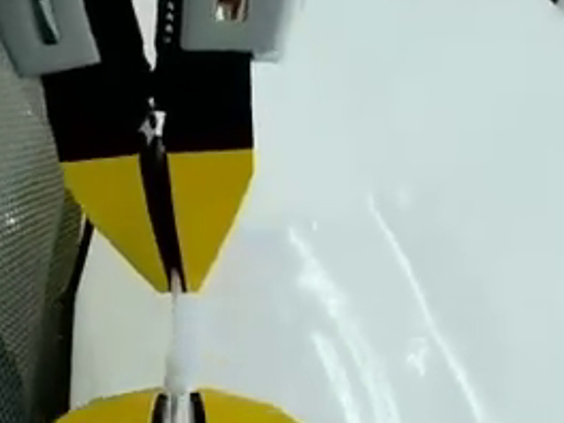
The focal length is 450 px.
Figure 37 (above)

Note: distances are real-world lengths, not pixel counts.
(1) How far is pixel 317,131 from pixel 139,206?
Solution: 8.2in
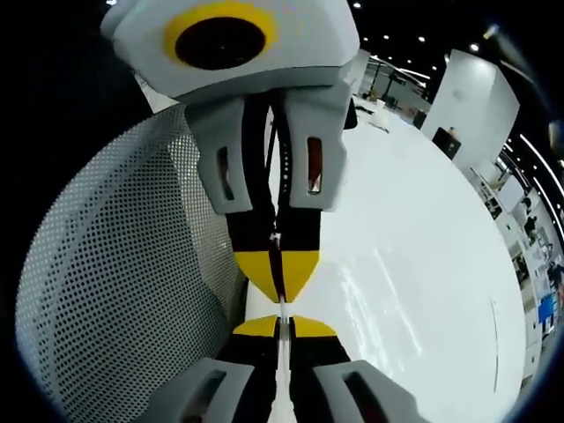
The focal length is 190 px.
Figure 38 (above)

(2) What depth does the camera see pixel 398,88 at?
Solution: 129.9in
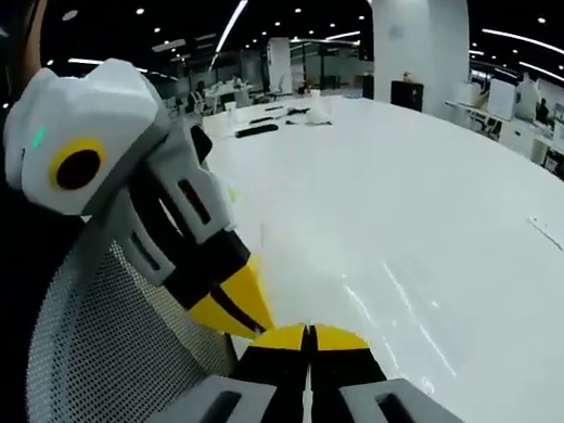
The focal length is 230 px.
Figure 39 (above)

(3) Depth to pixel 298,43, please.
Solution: 188.5in
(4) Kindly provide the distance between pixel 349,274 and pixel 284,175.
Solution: 12.0in
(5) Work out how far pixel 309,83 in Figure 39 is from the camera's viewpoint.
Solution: 207.6in
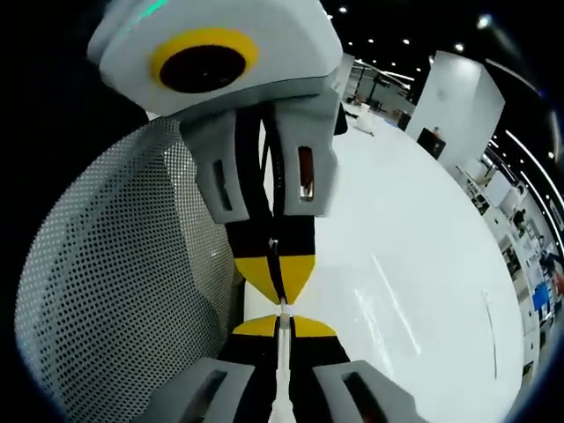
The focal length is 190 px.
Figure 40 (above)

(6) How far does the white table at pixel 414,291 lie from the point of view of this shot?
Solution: 9.0in
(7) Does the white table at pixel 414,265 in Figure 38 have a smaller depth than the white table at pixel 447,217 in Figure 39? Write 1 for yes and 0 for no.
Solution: 1
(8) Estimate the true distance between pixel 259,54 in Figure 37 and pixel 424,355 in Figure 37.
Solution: 7.9in
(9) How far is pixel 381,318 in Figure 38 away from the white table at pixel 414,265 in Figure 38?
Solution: 4.8in
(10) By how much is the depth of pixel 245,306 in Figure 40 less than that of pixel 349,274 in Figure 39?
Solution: 3.5in
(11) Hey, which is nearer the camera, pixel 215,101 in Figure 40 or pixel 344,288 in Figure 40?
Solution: pixel 215,101 in Figure 40
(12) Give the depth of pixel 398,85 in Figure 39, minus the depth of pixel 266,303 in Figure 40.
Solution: 73.0in
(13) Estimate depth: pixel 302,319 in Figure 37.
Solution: 8.6in
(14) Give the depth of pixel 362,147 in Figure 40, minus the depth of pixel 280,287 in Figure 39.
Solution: 11.9in
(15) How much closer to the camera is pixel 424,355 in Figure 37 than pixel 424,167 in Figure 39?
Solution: 10.0in
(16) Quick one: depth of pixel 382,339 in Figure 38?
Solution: 6.6in
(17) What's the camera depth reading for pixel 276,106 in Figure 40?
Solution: 2.7in
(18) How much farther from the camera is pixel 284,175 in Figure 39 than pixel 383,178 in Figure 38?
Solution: 5.2in
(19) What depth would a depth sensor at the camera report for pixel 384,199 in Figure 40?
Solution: 14.6in
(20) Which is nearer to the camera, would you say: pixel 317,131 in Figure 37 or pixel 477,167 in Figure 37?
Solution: pixel 317,131 in Figure 37
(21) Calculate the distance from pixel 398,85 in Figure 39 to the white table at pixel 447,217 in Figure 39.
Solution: 96.5in
